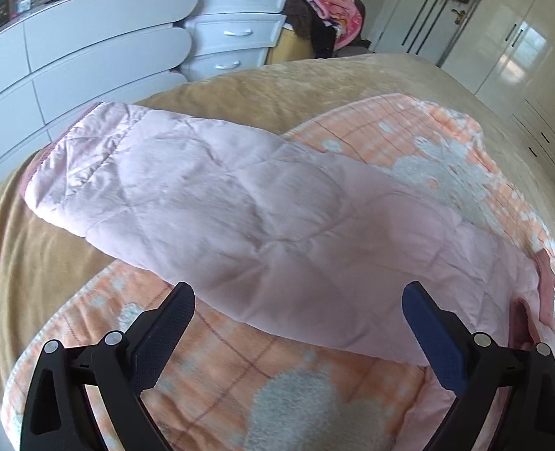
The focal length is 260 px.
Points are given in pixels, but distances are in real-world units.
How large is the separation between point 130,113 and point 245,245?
195 millimetres

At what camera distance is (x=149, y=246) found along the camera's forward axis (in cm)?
14.0

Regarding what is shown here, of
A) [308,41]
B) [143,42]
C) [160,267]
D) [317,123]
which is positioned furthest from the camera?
[308,41]

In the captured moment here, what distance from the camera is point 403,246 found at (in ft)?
0.603

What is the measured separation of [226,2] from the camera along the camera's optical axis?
0.722 metres

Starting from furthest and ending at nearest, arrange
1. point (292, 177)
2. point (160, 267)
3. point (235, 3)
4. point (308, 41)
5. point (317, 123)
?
point (308, 41) → point (235, 3) → point (317, 123) → point (292, 177) → point (160, 267)

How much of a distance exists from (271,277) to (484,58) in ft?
8.320

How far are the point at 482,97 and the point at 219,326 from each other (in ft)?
8.430

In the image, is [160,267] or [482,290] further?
[482,290]

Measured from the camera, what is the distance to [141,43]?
0.589 m

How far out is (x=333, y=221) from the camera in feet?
0.597

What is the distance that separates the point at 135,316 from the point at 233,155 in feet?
0.457

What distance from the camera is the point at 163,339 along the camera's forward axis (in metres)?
0.079

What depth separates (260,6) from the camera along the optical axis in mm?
840

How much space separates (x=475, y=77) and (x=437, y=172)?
2.217 meters

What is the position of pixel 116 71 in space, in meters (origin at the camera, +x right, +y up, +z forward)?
(-0.540, 0.489, 0.599)

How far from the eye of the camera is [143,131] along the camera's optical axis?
19.9 centimetres

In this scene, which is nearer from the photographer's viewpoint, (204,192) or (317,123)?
(204,192)

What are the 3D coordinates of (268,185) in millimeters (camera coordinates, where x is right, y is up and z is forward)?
(-7, 29, 186)

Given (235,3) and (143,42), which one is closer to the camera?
(143,42)

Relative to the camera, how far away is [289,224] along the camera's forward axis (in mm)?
172

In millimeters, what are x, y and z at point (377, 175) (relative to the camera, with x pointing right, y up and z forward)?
(95, 48, 230)
